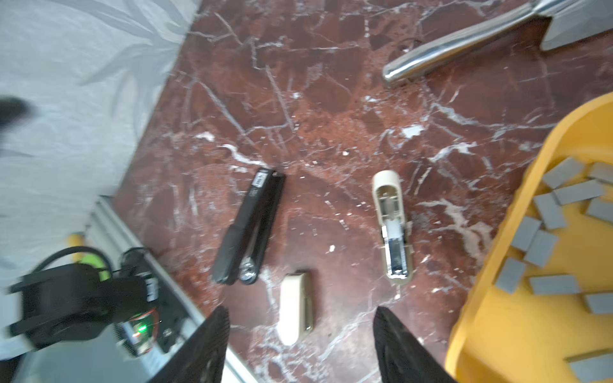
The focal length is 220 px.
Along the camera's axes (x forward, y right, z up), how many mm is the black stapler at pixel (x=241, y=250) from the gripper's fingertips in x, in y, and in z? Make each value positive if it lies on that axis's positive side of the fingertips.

[167, -68, -15]

